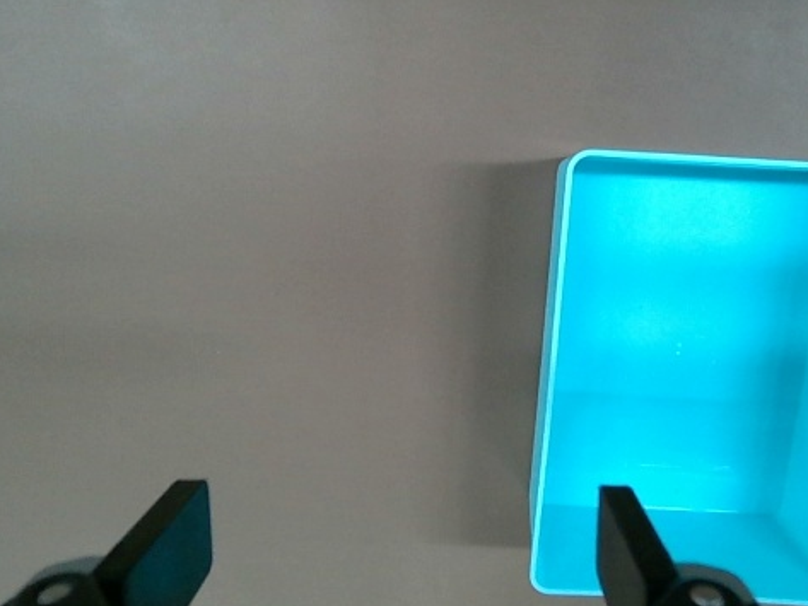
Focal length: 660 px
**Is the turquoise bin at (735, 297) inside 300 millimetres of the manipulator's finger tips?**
No

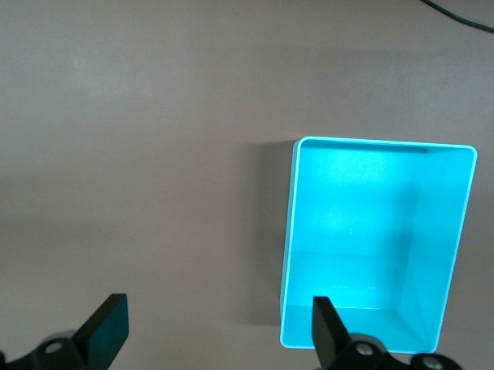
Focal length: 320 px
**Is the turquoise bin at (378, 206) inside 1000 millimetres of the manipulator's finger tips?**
Yes

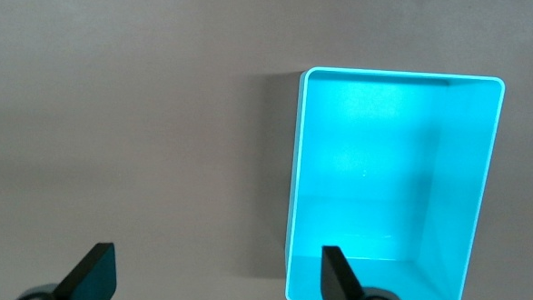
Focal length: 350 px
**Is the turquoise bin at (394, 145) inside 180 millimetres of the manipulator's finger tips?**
No

